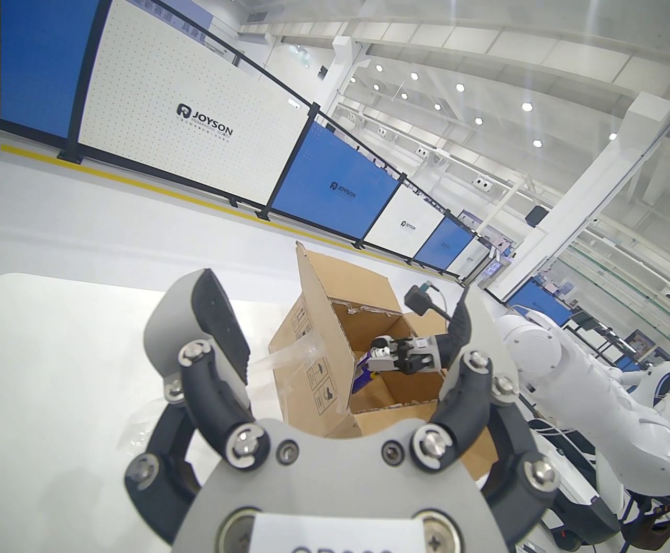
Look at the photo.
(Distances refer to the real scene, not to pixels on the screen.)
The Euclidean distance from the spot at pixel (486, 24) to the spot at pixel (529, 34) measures 4.2 ft.
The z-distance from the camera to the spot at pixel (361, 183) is 9.7 ft.
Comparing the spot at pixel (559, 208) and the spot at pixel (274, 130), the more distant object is the spot at pixel (559, 208).
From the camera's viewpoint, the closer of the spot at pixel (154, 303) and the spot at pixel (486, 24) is the spot at pixel (154, 303).
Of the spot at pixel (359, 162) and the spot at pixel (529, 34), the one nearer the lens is the spot at pixel (359, 162).
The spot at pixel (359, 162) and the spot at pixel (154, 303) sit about 8.8 ft from each other.
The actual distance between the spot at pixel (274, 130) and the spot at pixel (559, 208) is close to 22.3 ft.
